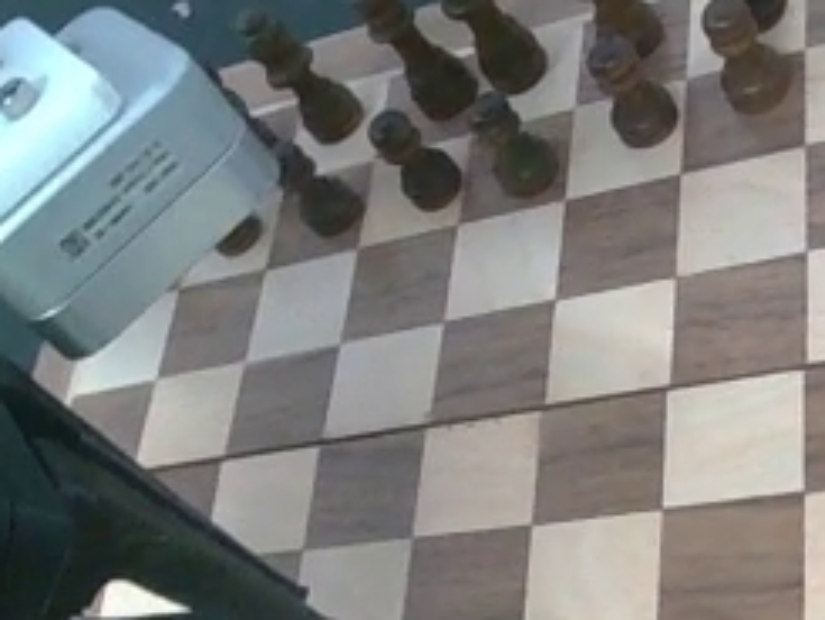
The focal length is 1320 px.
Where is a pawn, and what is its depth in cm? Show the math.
Position in the image: (644, 109)
Edges: (592, 48), (665, 140)
Size in the image = √((665 - 592)² + (140 - 48)²) = 117 px
True size ≈ 2.9 cm
Depth = focal length · true size / size in the image = 1320 · 2.9 / 117 = 32.7 cm
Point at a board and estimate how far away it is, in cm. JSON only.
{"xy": [671, 409], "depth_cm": 28.5}
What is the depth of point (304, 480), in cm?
32.2
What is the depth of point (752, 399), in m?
0.278
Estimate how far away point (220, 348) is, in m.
0.356
